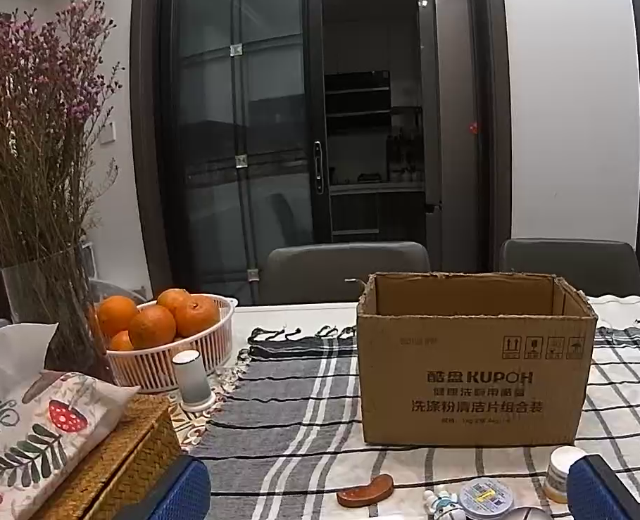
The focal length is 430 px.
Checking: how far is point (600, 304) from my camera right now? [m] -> about 0.757m
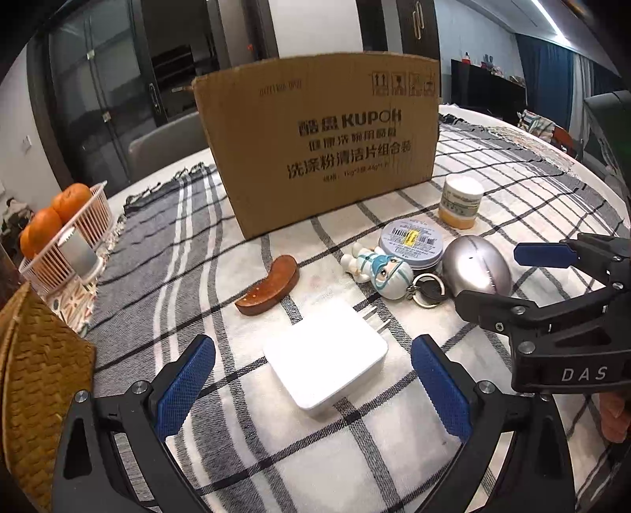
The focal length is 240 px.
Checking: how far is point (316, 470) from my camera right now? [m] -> about 0.089m
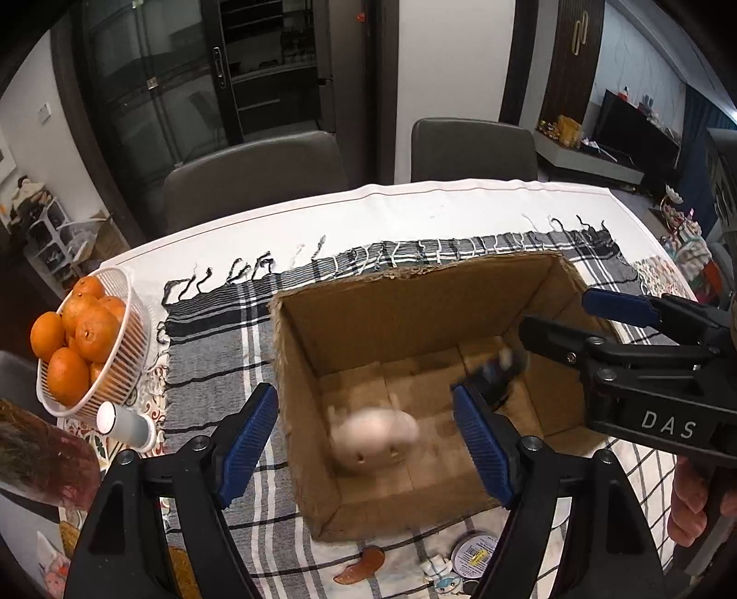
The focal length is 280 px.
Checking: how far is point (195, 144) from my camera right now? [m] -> about 1.022m
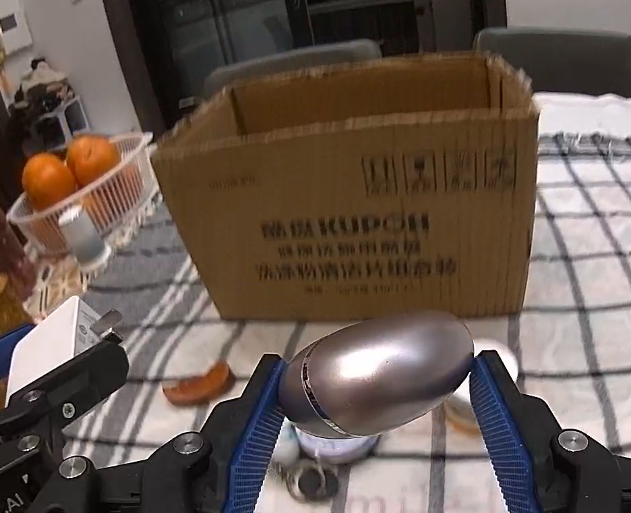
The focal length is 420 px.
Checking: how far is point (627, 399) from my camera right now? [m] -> about 0.187m
